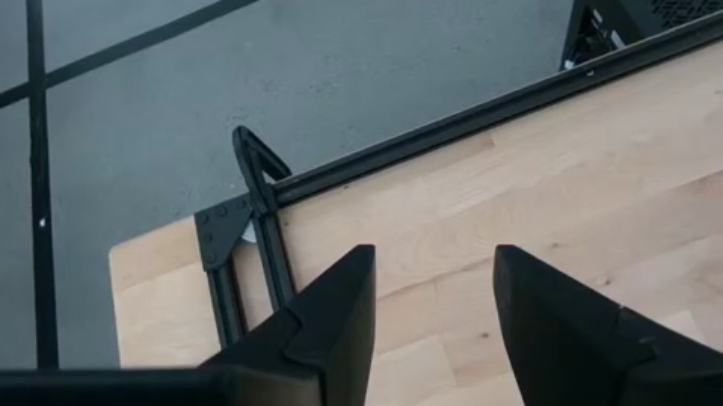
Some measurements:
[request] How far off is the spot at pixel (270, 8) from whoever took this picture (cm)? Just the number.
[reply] 172.2
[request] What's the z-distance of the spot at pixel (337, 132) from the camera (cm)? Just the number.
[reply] 150.6
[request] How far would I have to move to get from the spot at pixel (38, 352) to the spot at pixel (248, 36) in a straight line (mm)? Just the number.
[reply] 1205
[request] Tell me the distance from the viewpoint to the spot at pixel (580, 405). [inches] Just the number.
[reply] 2.6
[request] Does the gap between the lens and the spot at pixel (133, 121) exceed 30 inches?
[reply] Yes.
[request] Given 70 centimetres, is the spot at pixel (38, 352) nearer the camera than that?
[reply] No.
